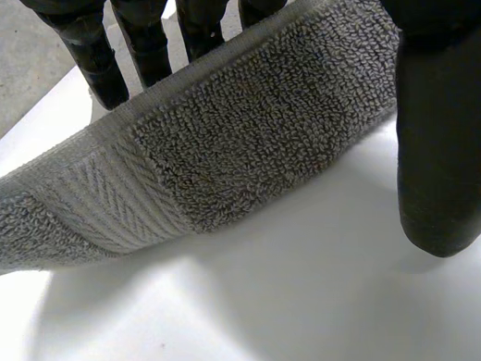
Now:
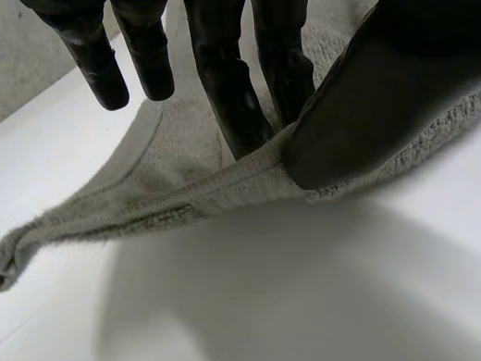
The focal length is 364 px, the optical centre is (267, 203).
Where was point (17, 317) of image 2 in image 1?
out of view
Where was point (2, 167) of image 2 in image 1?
out of view
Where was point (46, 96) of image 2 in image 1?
out of view
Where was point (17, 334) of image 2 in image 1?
out of view
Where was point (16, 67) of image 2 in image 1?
out of view
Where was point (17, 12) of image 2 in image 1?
out of view
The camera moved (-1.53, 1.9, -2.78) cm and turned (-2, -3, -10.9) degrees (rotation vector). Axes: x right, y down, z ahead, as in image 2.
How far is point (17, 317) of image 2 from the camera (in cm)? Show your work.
Match in image 1: out of view, so can't triangulate
Depth by eye ≈ 21.1 cm
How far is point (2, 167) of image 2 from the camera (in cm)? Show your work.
Match in image 1: out of view, so can't triangulate
Depth by eye ≈ 38.5 cm
